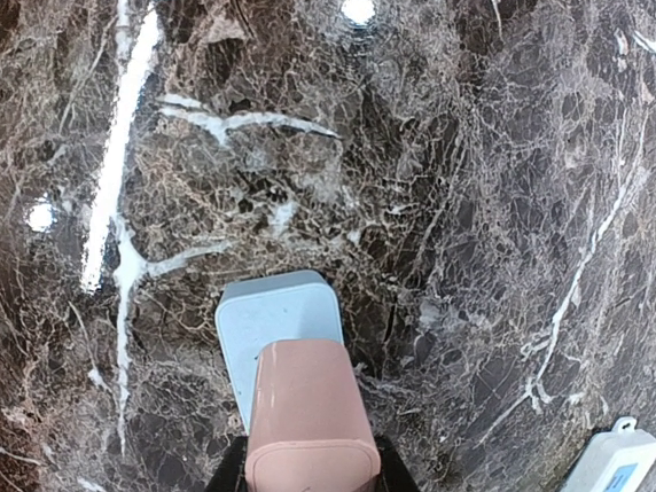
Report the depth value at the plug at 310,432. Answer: about 0.069 m
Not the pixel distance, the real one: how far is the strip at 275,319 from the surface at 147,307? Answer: about 0.060 m
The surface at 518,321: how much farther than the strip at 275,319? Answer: about 0.053 m
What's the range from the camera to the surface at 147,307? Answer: about 0.152 m
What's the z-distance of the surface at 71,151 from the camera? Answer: about 0.134 m
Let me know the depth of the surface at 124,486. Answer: about 0.166 m
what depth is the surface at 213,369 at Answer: about 0.162 m
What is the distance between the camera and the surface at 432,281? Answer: about 0.172 m
